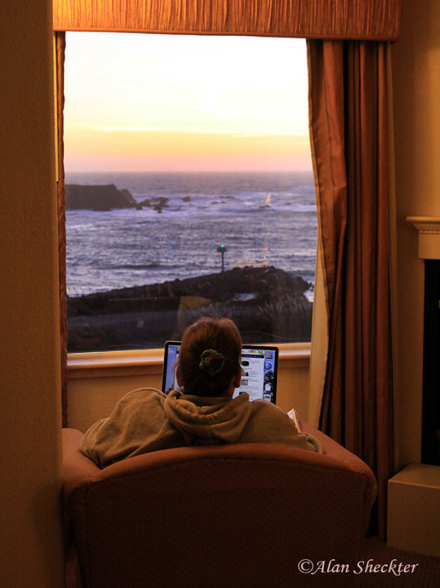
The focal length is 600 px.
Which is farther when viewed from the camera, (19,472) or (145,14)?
(145,14)

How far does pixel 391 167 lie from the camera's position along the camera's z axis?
9.43 feet

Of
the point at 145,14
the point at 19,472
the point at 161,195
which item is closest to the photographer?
the point at 19,472

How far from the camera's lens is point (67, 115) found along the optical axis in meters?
3.07

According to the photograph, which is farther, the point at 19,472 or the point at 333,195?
the point at 333,195

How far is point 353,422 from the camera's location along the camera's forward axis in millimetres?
2928

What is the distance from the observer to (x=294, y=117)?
10.7 ft

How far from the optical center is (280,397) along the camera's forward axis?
3.15 metres

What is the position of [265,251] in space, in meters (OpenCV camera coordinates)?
(0.25, -0.23, 3.30)

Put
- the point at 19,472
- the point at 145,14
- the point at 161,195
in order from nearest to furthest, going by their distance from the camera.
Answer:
the point at 19,472 → the point at 145,14 → the point at 161,195

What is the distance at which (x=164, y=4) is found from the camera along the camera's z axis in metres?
2.63

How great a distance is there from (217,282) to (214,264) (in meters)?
0.10

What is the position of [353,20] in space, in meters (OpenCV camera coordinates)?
(0.61, -1.25, 2.73)

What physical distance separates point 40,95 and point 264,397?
57.1 inches

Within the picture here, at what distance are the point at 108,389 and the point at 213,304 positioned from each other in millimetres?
718

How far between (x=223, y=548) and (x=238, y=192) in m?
2.18

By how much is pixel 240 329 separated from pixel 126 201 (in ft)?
3.04

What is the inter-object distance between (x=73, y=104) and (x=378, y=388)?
2105 mm

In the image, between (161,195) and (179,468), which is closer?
(179,468)

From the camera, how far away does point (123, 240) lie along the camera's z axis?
3172mm

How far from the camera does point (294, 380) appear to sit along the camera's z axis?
3.15m

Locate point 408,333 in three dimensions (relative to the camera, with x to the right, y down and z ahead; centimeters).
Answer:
(95, 20, 301)

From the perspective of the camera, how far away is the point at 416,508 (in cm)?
276
